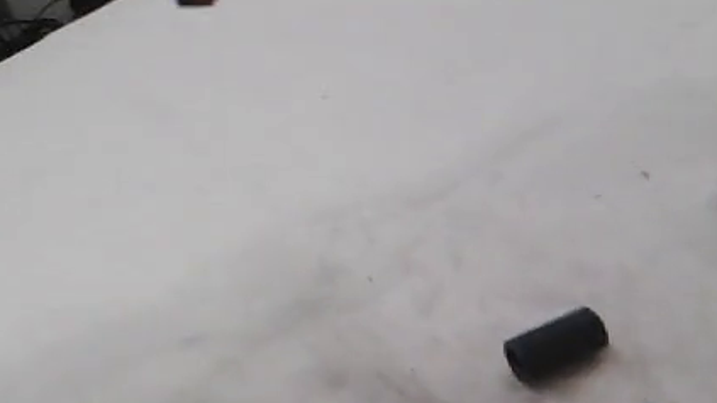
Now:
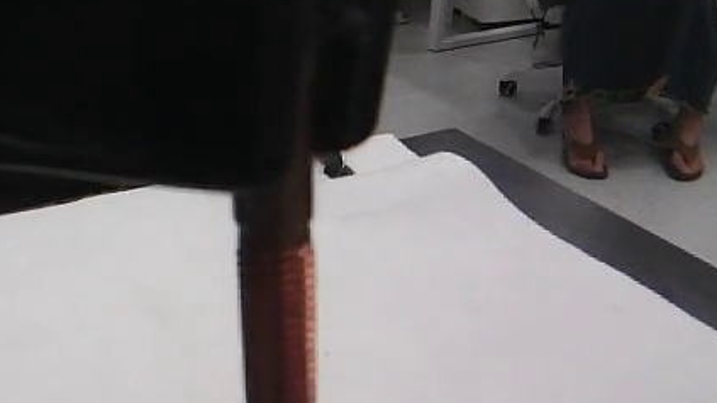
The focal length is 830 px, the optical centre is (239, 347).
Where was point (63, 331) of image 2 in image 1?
[70, 154]
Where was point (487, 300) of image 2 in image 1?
[467, 4]
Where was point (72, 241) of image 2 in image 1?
[49, 77]
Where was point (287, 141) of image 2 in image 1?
moved
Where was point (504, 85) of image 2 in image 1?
out of view
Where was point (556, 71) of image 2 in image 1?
out of view
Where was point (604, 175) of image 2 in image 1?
out of view
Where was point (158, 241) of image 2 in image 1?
[132, 52]
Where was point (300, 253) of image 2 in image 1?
moved
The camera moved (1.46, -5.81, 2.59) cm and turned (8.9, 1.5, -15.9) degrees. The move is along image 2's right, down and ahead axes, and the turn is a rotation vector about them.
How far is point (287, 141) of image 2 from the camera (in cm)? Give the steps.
In image 1: it moved, so can't triangulate
Estimated depth ≈ 9.1 cm
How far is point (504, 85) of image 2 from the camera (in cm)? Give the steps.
In image 1: out of view, so can't triangulate
Estimated depth ≈ 299.2 cm
